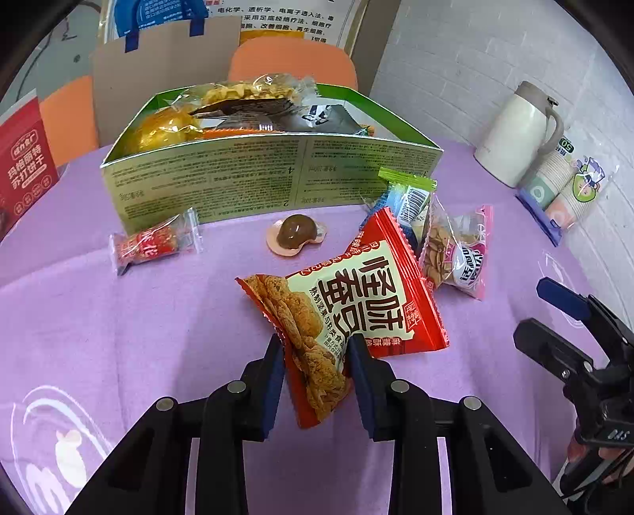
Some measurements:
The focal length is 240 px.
From the lens, the purple tablecloth at (119, 337) is about 107 mm away.
The spot at (254, 307) appears at a camera distance of 140 mm.
In the depth comparison of the spot at (295, 359) and the spot at (198, 218), the closer one is the spot at (295, 359).
In camera coordinates, the green box at (274, 174) has a depth of 157 mm.
The camera is separated from the red snack bag at (349, 313) by 114 mm.
Comparing the spot at (480, 243) and the spot at (500, 138), the more distant object is the spot at (500, 138).
The spot at (146, 273) sits 135 mm from the camera.
Relative to the camera, the spot at (312, 386) sits at a depth of 103 mm.
